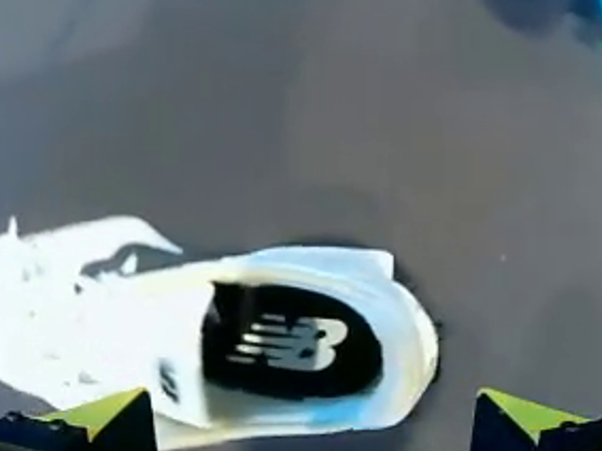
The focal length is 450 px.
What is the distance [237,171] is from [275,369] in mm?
120

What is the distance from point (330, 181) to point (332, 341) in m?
0.096

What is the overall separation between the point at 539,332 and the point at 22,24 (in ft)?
1.481

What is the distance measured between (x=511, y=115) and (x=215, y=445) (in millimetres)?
288

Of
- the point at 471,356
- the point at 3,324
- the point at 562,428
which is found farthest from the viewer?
the point at 471,356

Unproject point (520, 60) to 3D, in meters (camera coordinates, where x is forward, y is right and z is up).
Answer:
(0.264, 0.147, 0.113)

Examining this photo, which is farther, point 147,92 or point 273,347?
point 147,92

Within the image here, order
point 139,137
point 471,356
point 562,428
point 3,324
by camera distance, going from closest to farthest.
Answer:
point 562,428 < point 3,324 < point 471,356 < point 139,137

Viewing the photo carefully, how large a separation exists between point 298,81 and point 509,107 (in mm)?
138

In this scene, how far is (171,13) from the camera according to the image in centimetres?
28.1

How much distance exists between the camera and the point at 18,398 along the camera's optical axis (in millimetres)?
273

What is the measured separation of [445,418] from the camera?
0.255m

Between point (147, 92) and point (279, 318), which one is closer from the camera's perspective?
point (279, 318)

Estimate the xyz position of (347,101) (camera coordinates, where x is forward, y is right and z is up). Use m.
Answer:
(0.269, 0.029, 0.077)

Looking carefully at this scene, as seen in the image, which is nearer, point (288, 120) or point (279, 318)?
point (279, 318)

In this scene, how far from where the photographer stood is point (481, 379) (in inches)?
10.03

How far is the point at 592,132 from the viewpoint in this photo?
0.258 metres

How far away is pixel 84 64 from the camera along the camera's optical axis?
0.929ft

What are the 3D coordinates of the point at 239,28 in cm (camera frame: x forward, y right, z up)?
(27.7, -4.2, 13.1)

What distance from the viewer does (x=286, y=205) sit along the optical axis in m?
0.268

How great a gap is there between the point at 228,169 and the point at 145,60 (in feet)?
0.329

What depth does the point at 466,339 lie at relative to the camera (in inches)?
10.11

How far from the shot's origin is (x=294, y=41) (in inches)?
10.78
